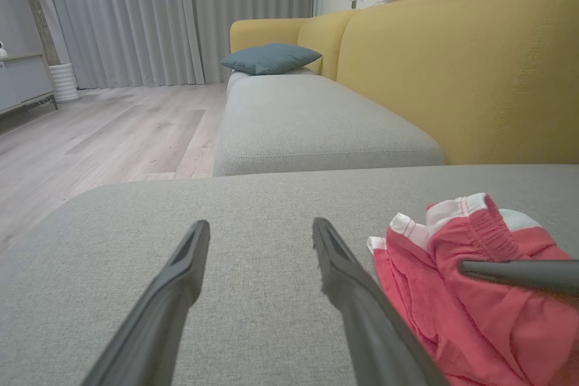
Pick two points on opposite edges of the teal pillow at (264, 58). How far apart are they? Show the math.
Real span ~ 64.6 cm
Endpoints: (221, 61), (320, 56)
Span in the image = sqrt((320 - 221)**2 + (61 - 56)**2) = 99 px
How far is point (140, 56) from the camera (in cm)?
325.6
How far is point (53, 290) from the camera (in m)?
0.243
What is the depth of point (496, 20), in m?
0.514
